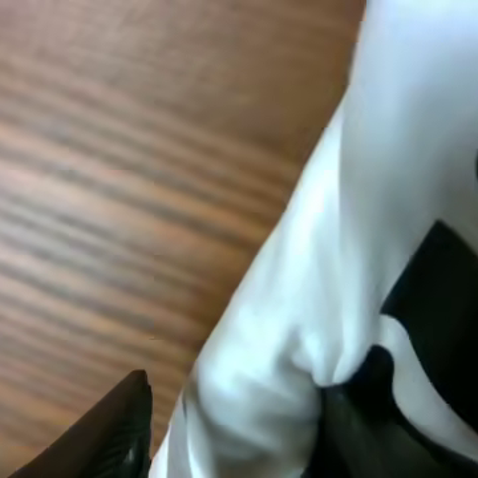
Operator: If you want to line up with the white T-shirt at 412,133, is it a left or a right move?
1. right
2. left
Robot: 1.
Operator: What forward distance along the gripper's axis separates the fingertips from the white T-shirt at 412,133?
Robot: 0.008 m
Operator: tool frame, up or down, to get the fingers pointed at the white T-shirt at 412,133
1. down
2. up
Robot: 2.
